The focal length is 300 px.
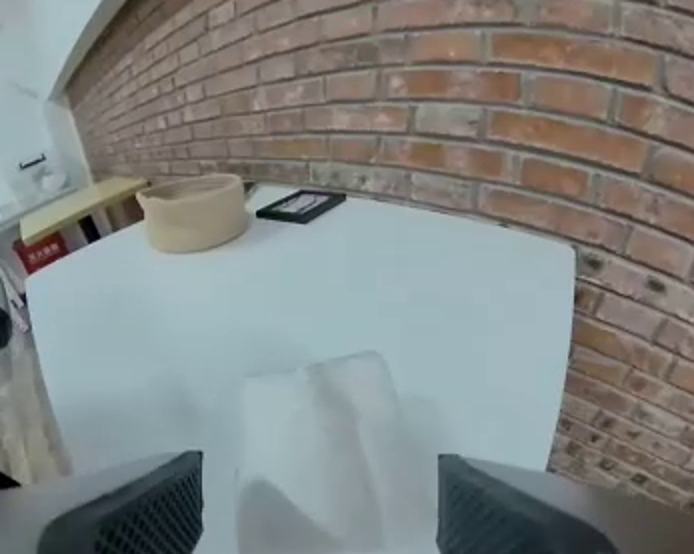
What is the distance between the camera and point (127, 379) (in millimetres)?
220

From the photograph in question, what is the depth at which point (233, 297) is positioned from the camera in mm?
326

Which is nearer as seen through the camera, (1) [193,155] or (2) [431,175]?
(2) [431,175]

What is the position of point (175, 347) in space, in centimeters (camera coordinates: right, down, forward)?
(-16.4, 6.4, 25.5)

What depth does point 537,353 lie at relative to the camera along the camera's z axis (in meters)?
0.241

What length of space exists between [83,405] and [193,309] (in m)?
0.150

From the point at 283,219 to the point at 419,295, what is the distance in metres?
0.299

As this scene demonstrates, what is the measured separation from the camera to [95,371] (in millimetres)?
226

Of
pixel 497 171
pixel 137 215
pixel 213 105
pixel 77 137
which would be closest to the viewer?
pixel 497 171

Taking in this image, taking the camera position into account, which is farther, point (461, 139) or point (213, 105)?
point (213, 105)

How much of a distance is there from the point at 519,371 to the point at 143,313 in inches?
15.27

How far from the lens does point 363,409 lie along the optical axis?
138 millimetres

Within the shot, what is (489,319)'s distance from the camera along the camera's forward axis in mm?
282

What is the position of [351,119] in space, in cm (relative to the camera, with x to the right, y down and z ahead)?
(1.1, -30.0, 55.5)

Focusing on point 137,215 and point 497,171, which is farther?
point 137,215

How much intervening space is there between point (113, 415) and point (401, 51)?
2.002 ft

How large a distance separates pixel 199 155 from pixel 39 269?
1.784 m

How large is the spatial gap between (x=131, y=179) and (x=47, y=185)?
789mm

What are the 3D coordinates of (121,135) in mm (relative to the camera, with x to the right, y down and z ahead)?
(-1060, -726, 1191)

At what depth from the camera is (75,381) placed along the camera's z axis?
0.699 feet

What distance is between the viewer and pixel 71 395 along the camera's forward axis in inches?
7.81

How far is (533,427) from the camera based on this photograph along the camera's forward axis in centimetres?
18.0

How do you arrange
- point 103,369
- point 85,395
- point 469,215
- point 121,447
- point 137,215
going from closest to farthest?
point 121,447, point 85,395, point 103,369, point 469,215, point 137,215
